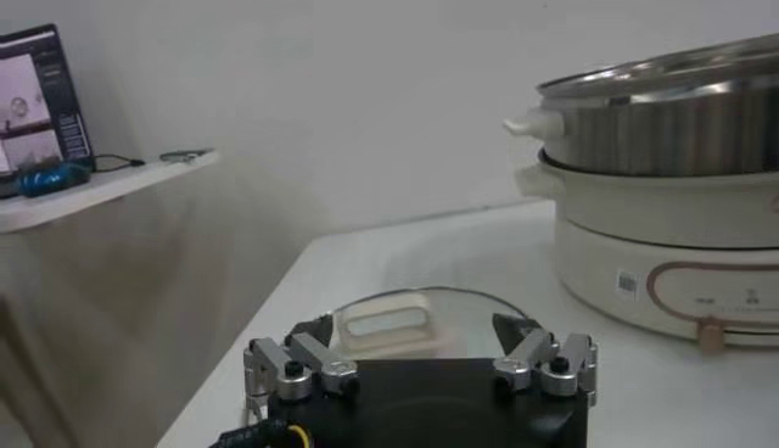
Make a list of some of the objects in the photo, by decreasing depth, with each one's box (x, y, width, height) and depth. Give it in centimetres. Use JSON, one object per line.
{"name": "laptop", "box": [0, 24, 94, 162], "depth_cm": 69.7}
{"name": "white wall shelf", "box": [0, 152, 219, 82], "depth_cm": 37.2}
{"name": "white electric cooker", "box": [505, 35, 274, 316], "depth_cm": 29.4}
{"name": "stainless steel steamer pot", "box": [505, 34, 274, 143], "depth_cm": 26.2}

